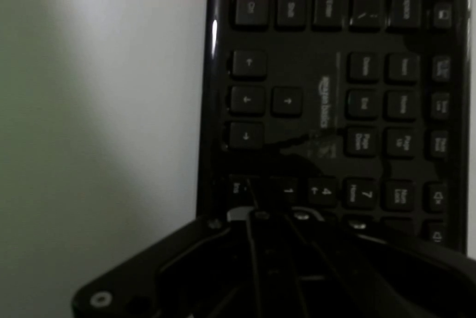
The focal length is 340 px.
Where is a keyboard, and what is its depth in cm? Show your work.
Location: (336, 96)
Endpoints: (201, 121), (468, 126)
Size in the image = √((468 − 201)² + (126 − 121)²) = 267 px
Real size ≈ 13.6 cm
Distance = focal length × real size / size in the image = 340 × 13.6 / 267 = 17.3 cm
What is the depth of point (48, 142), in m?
0.183
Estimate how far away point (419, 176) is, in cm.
17.3
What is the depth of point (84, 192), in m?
0.182
